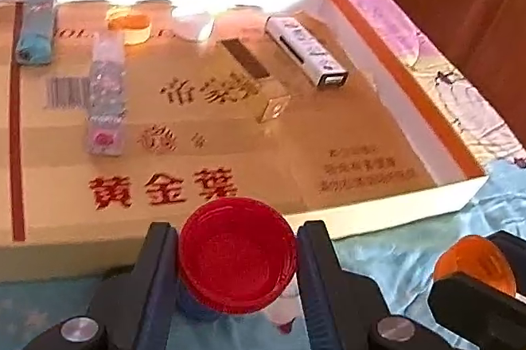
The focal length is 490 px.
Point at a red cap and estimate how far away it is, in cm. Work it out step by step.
Position in the image: (237, 254)
Edge pixels: (236, 196), (236, 315)
Apparent span = 315 - 196 = 119 px
Physical span ≈ 3.1 cm
Depth = focal length × physical span / apparent span = 490 × 3.1 / 119 = 12.8 cm
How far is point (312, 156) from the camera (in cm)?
29.0
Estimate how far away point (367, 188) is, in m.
0.284
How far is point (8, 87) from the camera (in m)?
0.258
